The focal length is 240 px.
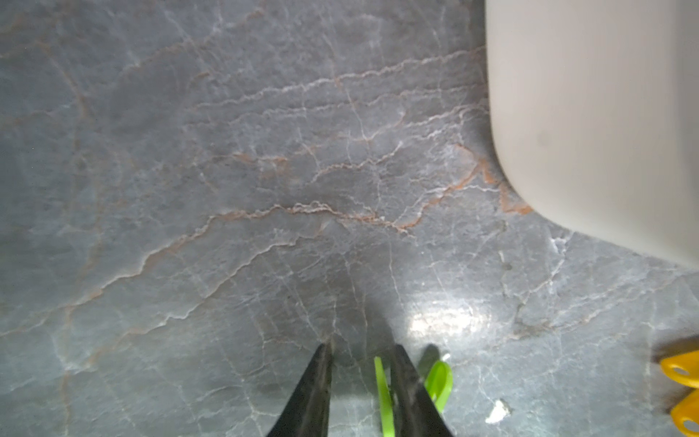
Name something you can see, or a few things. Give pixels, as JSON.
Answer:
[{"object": "box wall", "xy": [586, 113]}]

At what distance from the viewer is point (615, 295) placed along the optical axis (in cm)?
10.1

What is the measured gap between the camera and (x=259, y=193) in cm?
8.6

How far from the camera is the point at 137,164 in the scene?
82 millimetres

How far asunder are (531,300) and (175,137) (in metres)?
0.145

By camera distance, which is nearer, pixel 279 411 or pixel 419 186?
pixel 279 411

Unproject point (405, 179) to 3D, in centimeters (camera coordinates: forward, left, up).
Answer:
(8.9, -1.8, 1.3)

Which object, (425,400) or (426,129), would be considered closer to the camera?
(425,400)

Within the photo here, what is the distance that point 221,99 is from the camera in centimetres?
8.1

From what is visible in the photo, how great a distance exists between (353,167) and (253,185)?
36mm

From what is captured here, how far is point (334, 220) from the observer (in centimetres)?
8.9

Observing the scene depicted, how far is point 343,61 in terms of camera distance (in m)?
0.082

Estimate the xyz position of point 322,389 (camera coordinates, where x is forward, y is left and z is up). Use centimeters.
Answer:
(8.1, 1.1, -5.4)

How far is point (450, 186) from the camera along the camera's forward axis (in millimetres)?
90

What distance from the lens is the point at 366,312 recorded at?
0.312 ft

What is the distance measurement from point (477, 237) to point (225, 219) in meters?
0.093

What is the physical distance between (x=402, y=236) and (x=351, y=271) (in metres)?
0.023
